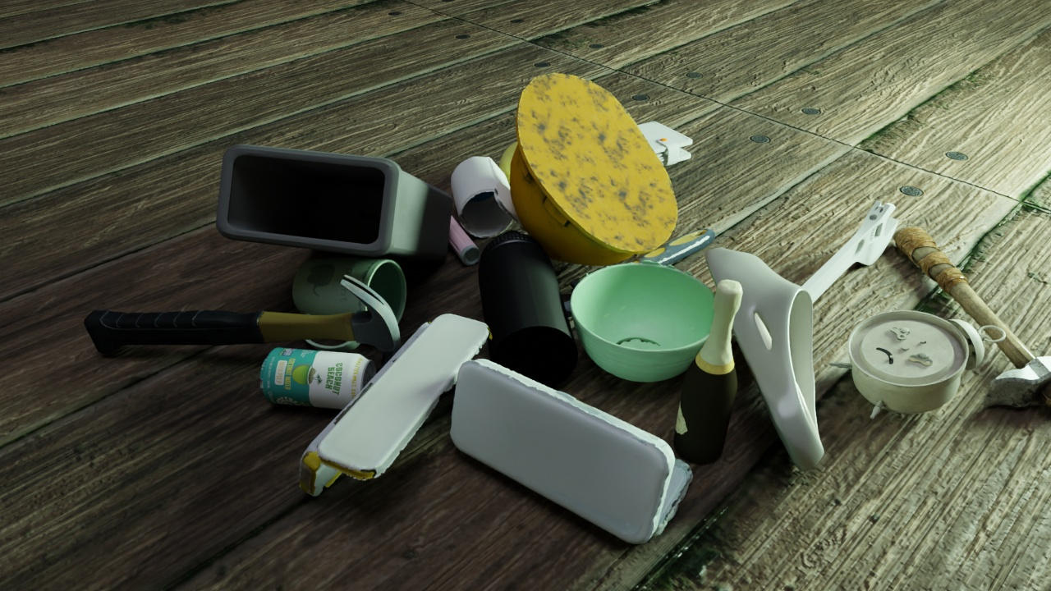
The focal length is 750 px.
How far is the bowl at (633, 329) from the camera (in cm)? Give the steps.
Edge pixels: (570, 310), (714, 310)
Actual size parallel to the image plane ≈ 14.8 cm
Size in the image = 714 - 570 = 144 px
Distance from the camera = focal length × actual size / size in the image = 750 × 14.8 / 144 = 77.1 cm
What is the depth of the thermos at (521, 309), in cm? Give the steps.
Edge pixels: (505, 231), (552, 388)
Actual size parallel to the image plane ≈ 17.6 cm
Size in the image = √((552 - 505)² + (388 - 231)²) = 164 px
Distance from the camera = focal length × actual size / size in the image = 750 × 17.6 / 164 = 80.5 cm
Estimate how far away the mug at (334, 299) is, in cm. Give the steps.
Edge pixels: (292, 300), (406, 300)
Actual size parallel to the image plane ≈ 12.4 cm
Size in the image = 406 - 292 = 114 px
Distance from the camera = focal length × actual size / size in the image = 750 × 12.4 / 114 = 81.6 cm
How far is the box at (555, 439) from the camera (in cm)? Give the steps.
Edge pixels: (454, 395), (678, 508)
Actual size parallel to the image plane ≈ 22.3 cm
Size in the image = √((678 - 454)² + (508 - 395)²) = 251 px
Distance from the camera = focal length × actual size / size in the image = 750 × 22.3 / 251 = 66.6 cm
